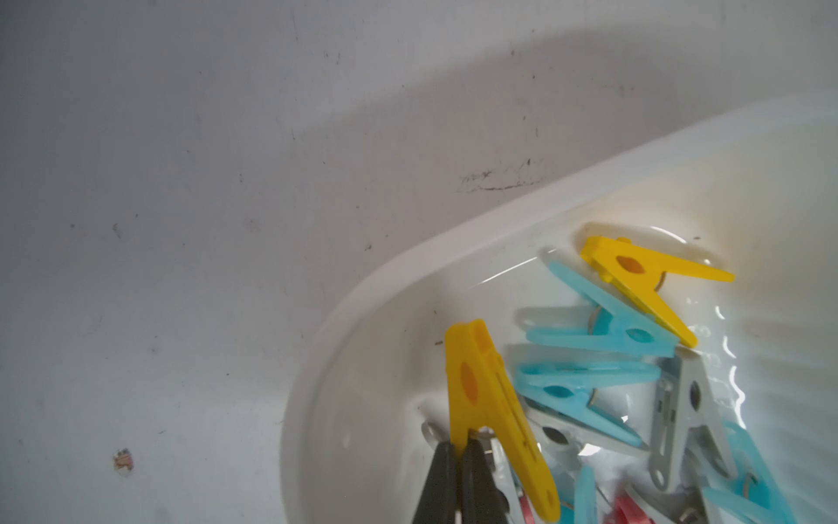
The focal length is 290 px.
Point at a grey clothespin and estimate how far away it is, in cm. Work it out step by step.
Pixel: (685, 408)
Endpoints: (652, 429), (716, 409)
Apparent span = sqrt((716 - 652)^2 + (429 - 409)^2) = 67 px
True span: about 2.6 cm
Distance from the camera = focal length * true span / apparent span = 290 * 2.6 / 67 = 11.3 cm
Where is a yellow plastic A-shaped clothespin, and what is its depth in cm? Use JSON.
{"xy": [630, 266], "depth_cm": 11.2}
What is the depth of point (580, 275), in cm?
11.8
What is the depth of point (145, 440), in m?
0.127
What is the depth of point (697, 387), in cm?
11.7
